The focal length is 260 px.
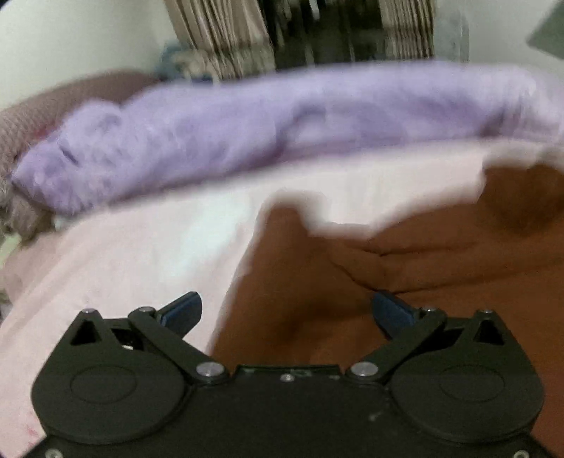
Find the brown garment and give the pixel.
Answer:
(352, 282)

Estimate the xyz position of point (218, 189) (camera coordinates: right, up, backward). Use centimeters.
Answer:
(-10.5, 6.3, -37.2)

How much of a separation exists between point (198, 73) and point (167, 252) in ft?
6.726

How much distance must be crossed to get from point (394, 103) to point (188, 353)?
444mm

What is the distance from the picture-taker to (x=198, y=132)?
0.425 meters

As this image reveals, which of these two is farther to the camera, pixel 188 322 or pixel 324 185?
pixel 324 185

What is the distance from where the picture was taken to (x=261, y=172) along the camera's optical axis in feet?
1.263

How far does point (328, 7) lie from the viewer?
201.0cm

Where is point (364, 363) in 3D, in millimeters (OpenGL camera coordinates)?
(20, -35, -61)

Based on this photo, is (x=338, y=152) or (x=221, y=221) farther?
(x=338, y=152)

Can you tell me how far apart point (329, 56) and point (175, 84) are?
2293 mm

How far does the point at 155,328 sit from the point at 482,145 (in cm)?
48.1

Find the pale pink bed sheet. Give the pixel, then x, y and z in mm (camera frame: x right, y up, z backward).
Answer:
[123,264], at (-208, -40, -279)

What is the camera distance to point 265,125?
0.396m

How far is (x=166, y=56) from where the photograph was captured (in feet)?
5.485

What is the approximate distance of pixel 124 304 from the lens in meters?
0.225

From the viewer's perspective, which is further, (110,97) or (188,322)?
(110,97)

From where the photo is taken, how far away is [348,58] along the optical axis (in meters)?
2.702

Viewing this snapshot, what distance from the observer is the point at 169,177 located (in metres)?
0.387
